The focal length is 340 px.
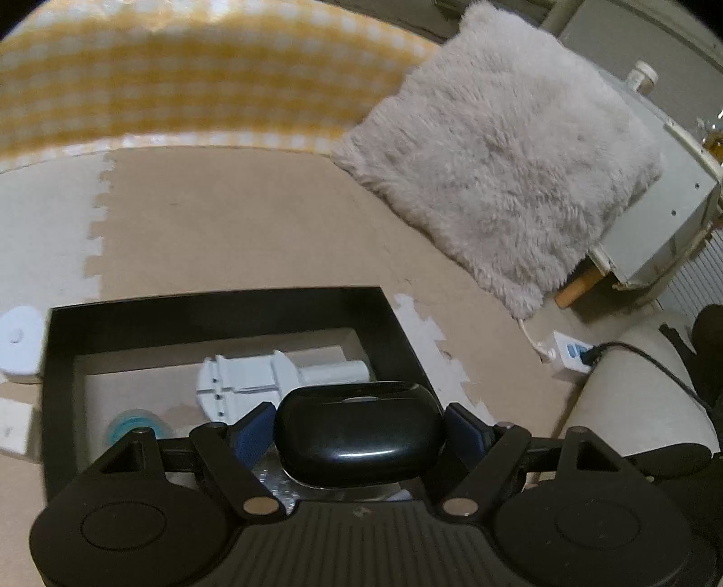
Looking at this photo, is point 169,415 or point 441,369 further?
point 441,369

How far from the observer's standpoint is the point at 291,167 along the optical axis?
397 millimetres

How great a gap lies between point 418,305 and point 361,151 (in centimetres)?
24.8

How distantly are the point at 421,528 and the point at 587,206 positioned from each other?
16.19 inches

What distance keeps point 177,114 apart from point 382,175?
0.908 feet

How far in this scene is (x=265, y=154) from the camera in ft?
1.287

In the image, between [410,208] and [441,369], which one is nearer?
[441,369]

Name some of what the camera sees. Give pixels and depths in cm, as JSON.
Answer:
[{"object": "black box", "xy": [217, 308], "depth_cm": 17.1}, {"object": "black case", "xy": [359, 436], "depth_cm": 13.0}]

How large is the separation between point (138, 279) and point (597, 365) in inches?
19.61

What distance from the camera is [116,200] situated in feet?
0.817

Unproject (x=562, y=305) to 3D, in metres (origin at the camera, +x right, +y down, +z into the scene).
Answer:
(0.347, -0.042, 0.506)

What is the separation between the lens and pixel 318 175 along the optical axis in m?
0.409

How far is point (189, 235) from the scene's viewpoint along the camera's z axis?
264 mm

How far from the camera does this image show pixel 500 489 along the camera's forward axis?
0.219 feet

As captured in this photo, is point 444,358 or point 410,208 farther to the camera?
point 410,208

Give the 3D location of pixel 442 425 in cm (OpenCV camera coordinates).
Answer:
(3.6, 4.2, 14.1)

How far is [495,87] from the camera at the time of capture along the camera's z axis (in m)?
0.301

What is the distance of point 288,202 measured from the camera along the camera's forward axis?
34.7 centimetres
